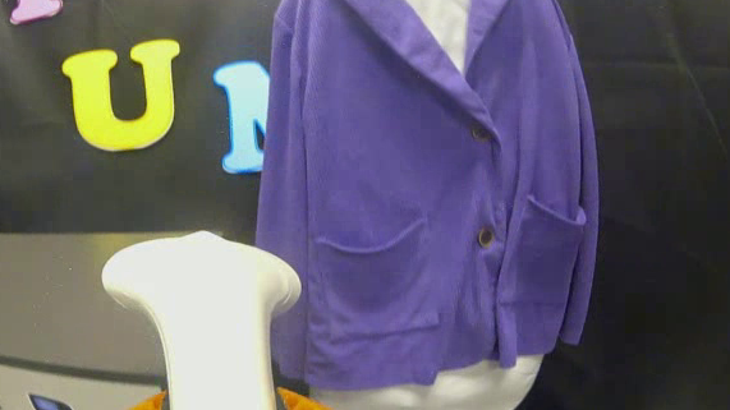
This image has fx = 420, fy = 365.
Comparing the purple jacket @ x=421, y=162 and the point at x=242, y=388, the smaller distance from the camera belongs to the point at x=242, y=388.
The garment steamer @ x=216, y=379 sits 110 millimeters from the camera.
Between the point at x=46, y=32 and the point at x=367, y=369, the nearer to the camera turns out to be the point at x=367, y=369.
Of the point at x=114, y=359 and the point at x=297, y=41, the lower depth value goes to the point at x=114, y=359.
